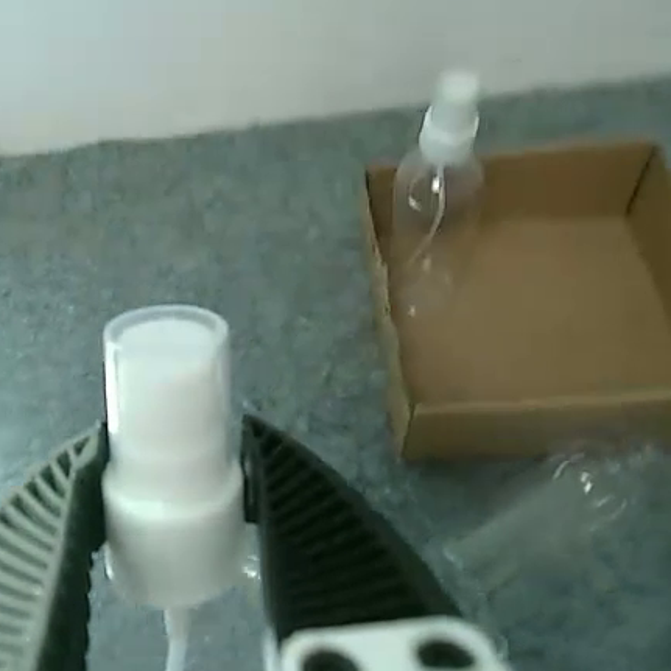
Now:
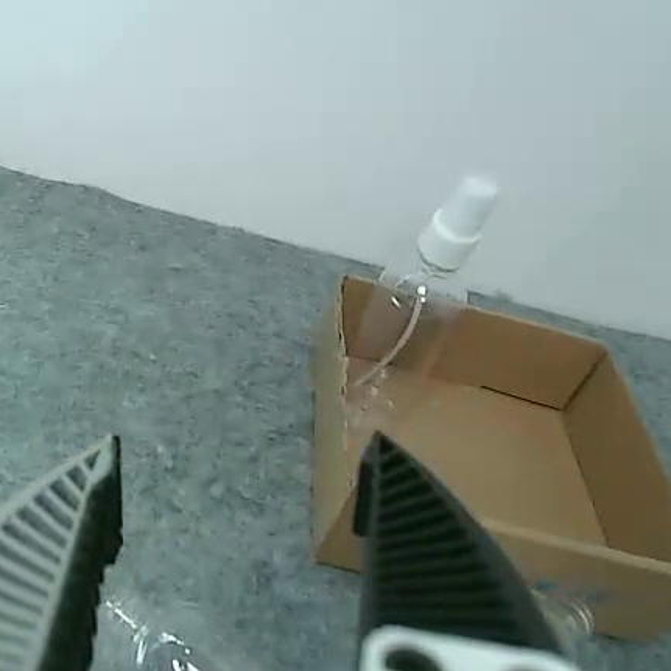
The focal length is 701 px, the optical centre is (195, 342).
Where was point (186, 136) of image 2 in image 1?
[174, 55]
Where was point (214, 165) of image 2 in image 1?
[211, 72]
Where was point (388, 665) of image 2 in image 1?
on the gripper
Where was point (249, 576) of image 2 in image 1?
hidden
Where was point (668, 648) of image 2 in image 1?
out of view
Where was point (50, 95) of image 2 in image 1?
[34, 65]
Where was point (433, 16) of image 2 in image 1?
out of view
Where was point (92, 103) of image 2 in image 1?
[75, 58]
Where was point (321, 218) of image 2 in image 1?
[335, 81]
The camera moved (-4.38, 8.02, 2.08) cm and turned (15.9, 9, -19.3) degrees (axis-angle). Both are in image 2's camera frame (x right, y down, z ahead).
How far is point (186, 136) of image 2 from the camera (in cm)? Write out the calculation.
Match in image 1: (174, 55)
Lens distortion: small
Without the rotation = (174, 55) rotated by (-15.9, -9, 19.3) degrees = (129, 250)
Shift in y = 250 - 136 = 114 px
Pixels from centre = 250 - 342 = -92 px
Depth = (focal length * move down - pixels from centre * move ahead) / shift = (701 * 8.02 - (-92) * 2.08) / 114 = (5622.02 - (-191.36)) / 114 = 5813.38 / 114 = 51.0 cm
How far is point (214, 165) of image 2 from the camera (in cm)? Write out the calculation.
Match in image 1: (211, 72)
Lens distortion: small
Without the rotation = (211, 72) rotated by (-15.9, -9, 19.3) degrees = (156, 277)
Shift in y = 277 - 165 = 112 px
Pixels from centre = 277 - 342 = -65 px
Depth = (focal length * move down - pixels from centre * move ahead) / shift = (701 * 8.02 - (-65) * 2.08) / 112 = (5622.02 - (-135.2)) / 112 = 5757.22 / 112 = 51.4 cm
